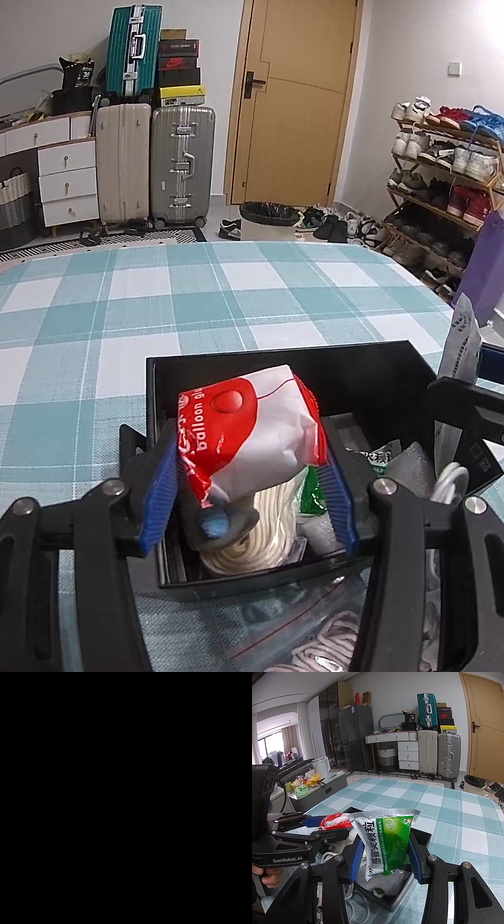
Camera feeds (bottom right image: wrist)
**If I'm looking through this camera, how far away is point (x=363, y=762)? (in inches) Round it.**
89

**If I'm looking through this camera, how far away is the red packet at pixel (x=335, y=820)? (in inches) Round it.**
6

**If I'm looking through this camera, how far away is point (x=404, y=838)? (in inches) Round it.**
4

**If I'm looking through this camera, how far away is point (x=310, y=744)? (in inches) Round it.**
114

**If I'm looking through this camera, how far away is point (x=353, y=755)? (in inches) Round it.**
91

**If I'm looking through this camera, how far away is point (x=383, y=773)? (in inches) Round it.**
83

